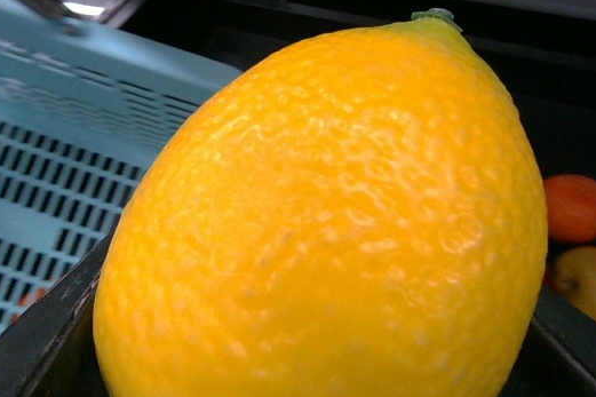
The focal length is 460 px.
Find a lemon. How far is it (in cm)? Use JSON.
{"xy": [331, 241], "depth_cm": 5.6}
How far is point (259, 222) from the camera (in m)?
0.058
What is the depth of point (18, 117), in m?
0.437
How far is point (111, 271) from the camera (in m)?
0.069
